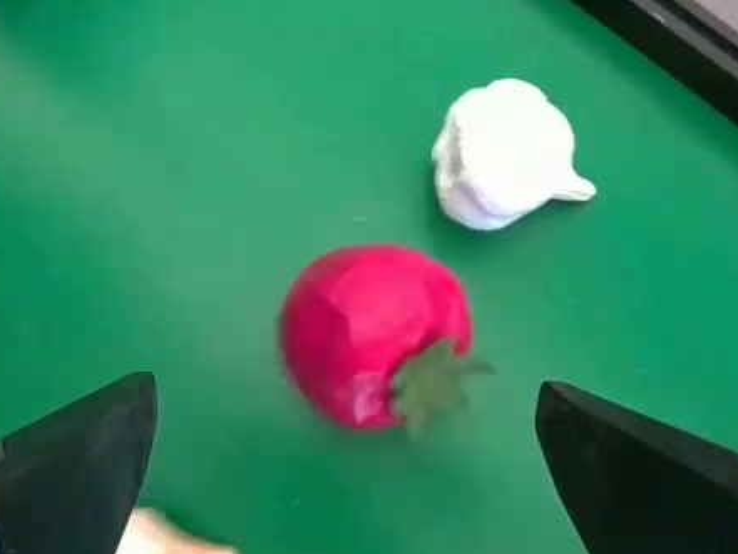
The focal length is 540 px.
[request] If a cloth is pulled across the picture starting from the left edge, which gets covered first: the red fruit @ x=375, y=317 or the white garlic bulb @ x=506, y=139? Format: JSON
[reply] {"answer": "the red fruit"}
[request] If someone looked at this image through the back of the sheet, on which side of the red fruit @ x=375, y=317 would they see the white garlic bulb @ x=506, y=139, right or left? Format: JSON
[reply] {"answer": "left"}
